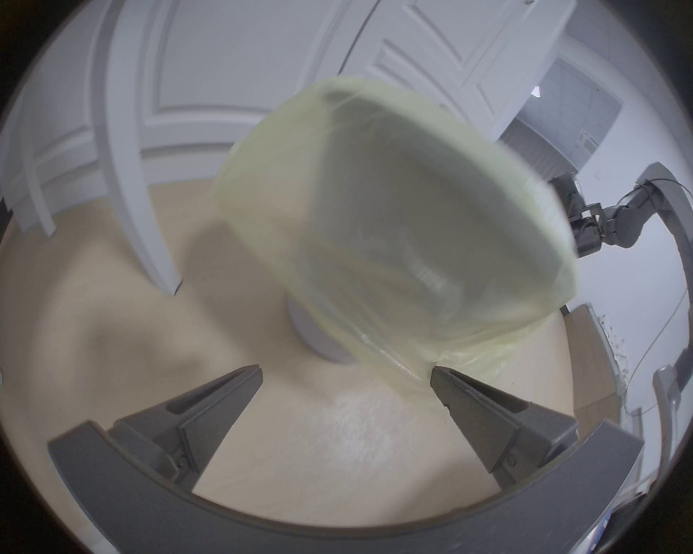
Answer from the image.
camera depth of the spot at (267,436):
15 centimeters
depth at the spot at (379,399):
22 centimeters
camera-nearest of the spot at (207,302) and the spot at (492,393):
the spot at (492,393)
the spot at (248,331) camera range:
21 centimeters
the spot at (267,403) distance from lens:
17 centimeters
camera range to the spot at (209,250):
24 centimeters
line length the spot at (267,403) to the spot at (207,302):
14 centimeters
